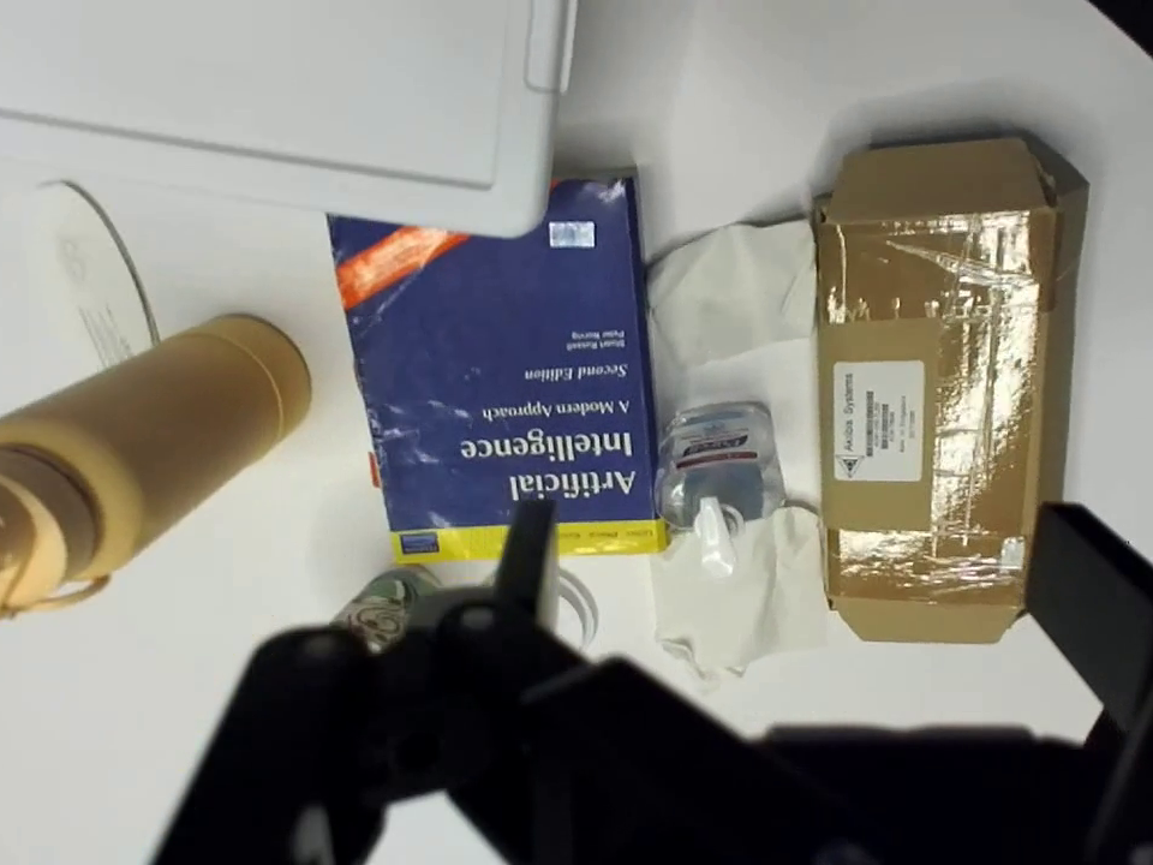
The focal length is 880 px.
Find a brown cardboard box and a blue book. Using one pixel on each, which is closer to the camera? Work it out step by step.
Brown cardboard box: pixel (950, 220), depth ≈ 47.5 cm
Blue book: pixel (497, 322), depth ≈ 53.2 cm
Compare the depths: 47.5 < 53.2
Closer: brown cardboard box
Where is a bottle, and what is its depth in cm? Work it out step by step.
Location: (85, 470)
Edge pixels: (53, 394), (165, 530)
Size in the image = √((165 − 53)² + (530 − 394)²) = 176 px
Physical size ≈ 8.4 cm
Distance from the camera = focal length × physical size / size in the image = 880 × 8.4 / 176 = 42.0 cm
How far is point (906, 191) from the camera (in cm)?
48.1
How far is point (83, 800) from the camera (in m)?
0.760
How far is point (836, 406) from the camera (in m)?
0.532
